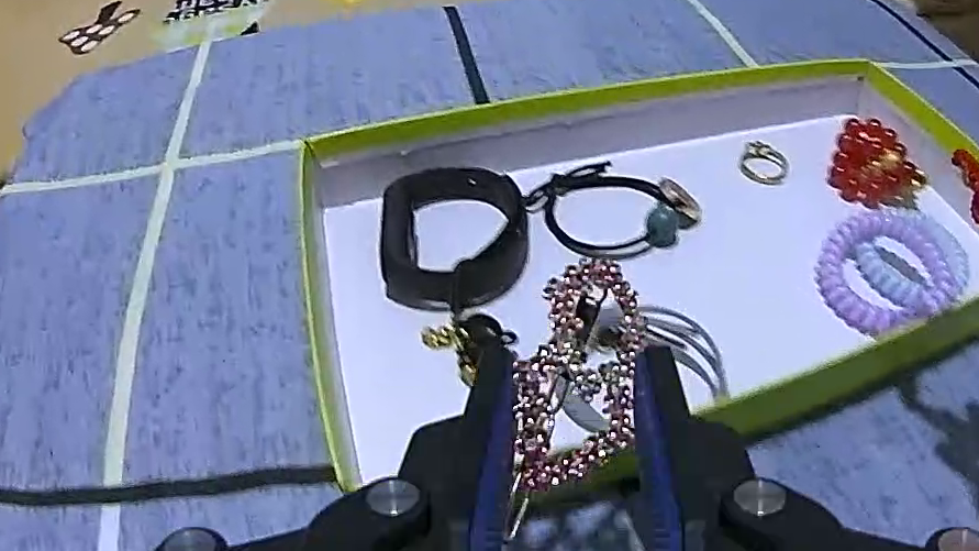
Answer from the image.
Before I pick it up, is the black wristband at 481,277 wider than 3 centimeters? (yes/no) yes
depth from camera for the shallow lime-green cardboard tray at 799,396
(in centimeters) about 18.1 centimeters
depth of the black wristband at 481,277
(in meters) about 0.220 meters
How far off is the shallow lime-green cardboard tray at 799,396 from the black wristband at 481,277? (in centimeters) about 10.7 centimeters
